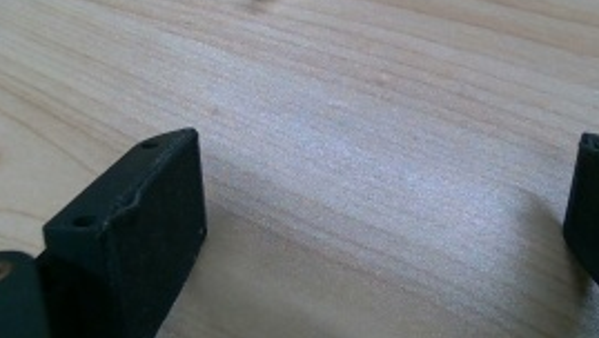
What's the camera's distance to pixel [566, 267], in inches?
3.8 in

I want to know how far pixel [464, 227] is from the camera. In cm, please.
10.1 cm

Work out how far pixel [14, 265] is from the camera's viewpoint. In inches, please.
2.5 in

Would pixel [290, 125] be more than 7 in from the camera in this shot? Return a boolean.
false

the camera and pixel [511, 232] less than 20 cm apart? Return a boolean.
true

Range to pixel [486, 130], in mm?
110 mm

